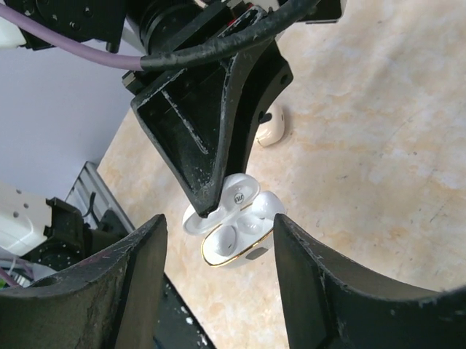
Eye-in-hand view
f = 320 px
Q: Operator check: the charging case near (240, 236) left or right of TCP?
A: right
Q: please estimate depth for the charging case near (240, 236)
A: 18.0 centimeters
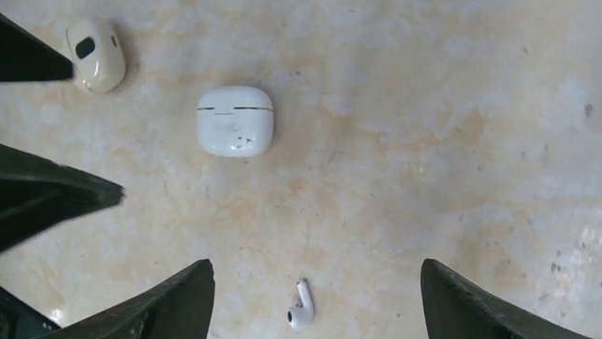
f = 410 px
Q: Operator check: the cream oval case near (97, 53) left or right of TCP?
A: left
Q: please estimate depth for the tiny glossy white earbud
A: 27.9 centimeters
